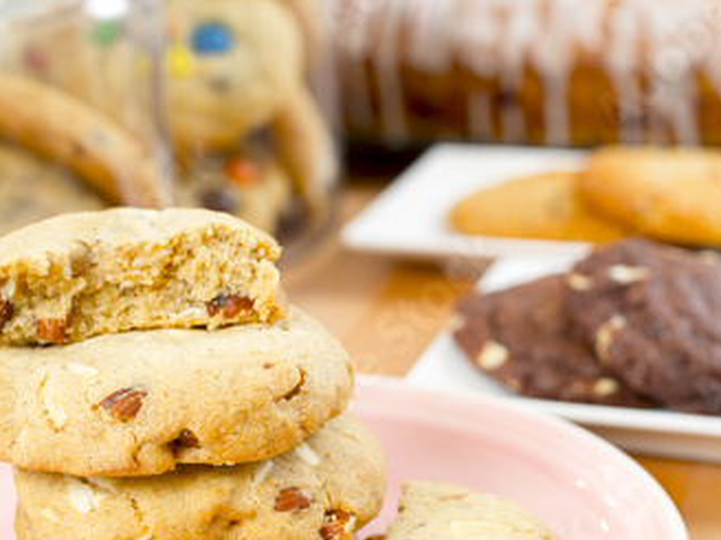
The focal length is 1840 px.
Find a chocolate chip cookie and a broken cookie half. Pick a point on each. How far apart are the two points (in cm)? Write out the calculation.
Chocolate chip cookie: at (207, 514), depth ~ 34.2 cm
Broken cookie half: at (111, 279), depth ~ 35.3 cm
Offset across the image ~ 4.8 cm
Depth offset = 35.3 - 34.2 = 1.1 cm
Straight-line distance = sqrt(offset across the image**2 + depth offset**2) = sqrt(4.8**2 + 1.1**2) = 4.9 cm
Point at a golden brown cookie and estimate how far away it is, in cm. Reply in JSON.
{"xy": [157, 396], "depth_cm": 33.4}
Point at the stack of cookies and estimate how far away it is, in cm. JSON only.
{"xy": [168, 442], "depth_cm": 33.4}
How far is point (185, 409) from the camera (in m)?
0.33
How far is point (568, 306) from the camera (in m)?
0.48
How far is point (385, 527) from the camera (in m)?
0.38
